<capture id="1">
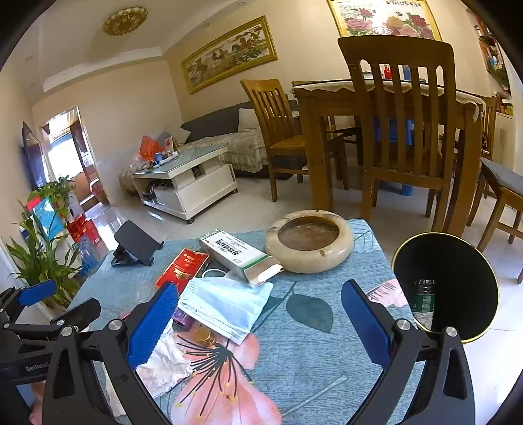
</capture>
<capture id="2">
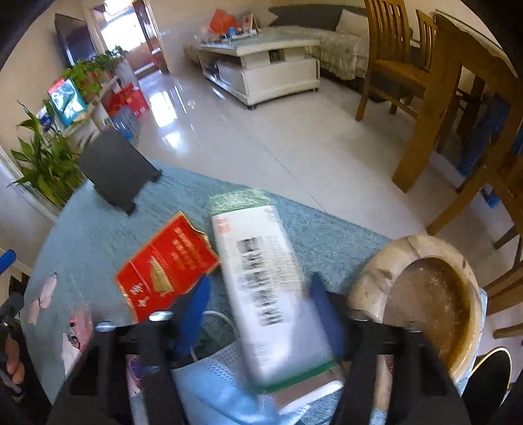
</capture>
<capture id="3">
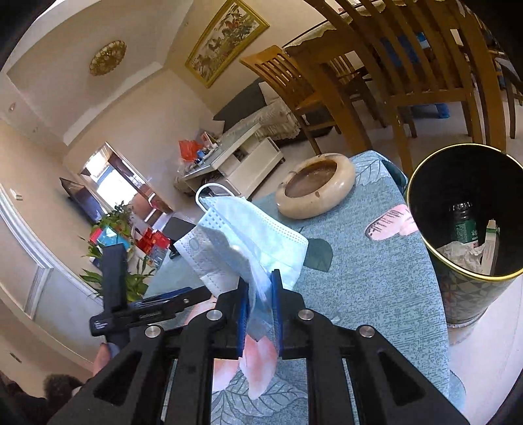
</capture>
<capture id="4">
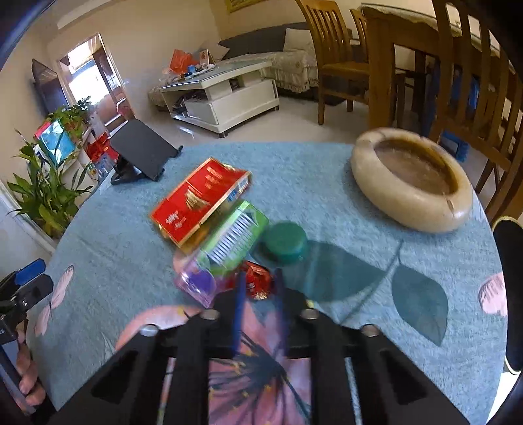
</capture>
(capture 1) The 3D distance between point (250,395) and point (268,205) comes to 1372 mm.
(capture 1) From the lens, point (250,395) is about 146 mm away.
